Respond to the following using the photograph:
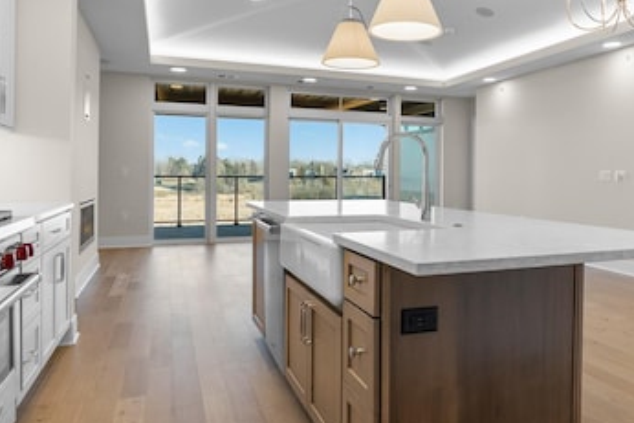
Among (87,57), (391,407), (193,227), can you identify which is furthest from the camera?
(193,227)

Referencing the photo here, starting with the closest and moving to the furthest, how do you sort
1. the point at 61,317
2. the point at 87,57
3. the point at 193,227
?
the point at 61,317 < the point at 87,57 < the point at 193,227

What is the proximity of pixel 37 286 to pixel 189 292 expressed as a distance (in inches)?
101

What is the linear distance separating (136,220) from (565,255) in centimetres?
790

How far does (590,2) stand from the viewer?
5187 mm

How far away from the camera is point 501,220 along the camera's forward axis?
2.42 m

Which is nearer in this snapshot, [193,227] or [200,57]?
[200,57]

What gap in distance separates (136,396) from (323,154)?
22.5 feet

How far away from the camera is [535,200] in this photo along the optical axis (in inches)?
287

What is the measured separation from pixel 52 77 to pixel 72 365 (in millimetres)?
1748

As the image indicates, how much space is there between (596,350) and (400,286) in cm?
235

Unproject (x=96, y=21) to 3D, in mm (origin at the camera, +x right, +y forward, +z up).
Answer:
(-2064, 5628, 1833)

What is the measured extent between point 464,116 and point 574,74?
3.65 m

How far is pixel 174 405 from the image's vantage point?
2.82m

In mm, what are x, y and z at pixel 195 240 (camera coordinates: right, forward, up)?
(-1796, 8963, -428)

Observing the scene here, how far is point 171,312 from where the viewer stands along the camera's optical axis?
4649mm

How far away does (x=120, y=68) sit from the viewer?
8.01 metres

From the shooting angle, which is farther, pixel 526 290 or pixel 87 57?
pixel 87 57

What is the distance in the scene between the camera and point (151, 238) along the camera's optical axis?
28.6ft

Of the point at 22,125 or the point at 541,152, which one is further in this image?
the point at 541,152

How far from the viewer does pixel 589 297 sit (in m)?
4.68

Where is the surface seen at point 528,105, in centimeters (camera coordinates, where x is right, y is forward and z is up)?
(295, 735, 148)

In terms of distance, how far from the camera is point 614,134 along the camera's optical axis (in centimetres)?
586
